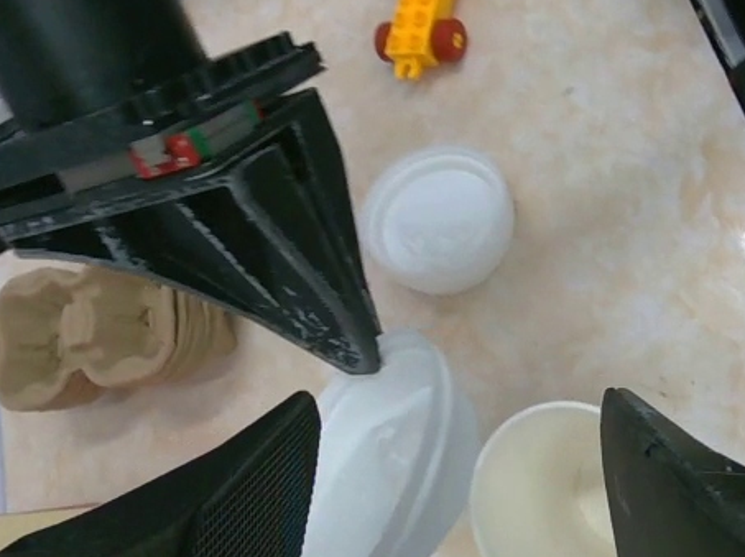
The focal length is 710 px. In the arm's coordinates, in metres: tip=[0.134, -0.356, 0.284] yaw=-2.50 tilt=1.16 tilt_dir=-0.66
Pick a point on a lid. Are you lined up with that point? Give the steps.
Lid: pixel (397, 413)
Where the gripper would land if lowered vertically: (720, 444)
Offset right in the image ~ -0.051 m
Offset up in the image ~ 0.004 m
Image right, in the arm's axes = (cos(yaw), sin(yaw)) = (cos(-2.50), sin(-2.50)) = (-0.801, -0.598)
Image up, in the arm's axes = (-sin(yaw), cos(yaw)) = (0.598, -0.801)
Move = offset right * image right + offset up * image up = -0.051 * (-0.801, -0.598) + 0.004 * (0.598, -0.801) = (0.043, 0.027) m
Target = tip + move = (0.134, -0.356) + (0.043, 0.027) = (0.177, -0.329) m
Length of the move = sqrt(0.043**2 + 0.027**2) = 0.051 m
Lined up (within 0.02 m)? 0.051 >= 0.02, so no
